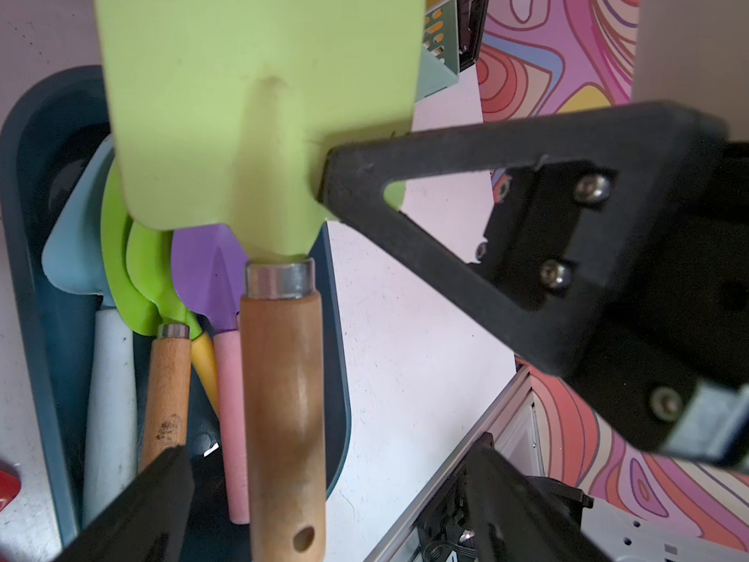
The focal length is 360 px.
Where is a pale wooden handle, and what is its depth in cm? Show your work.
Position in the image: (280, 334)
Edges: (246, 440), (324, 438)
Size in the image = √((324 - 246)² + (440 - 438)²) = 78 px
Actual size ≈ 2.1 cm
Distance from the camera = focal length × actual size / size in the image = 360 × 2.1 / 78 = 9.7 cm
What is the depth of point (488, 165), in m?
0.084
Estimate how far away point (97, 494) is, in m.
0.175
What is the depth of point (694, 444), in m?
0.074
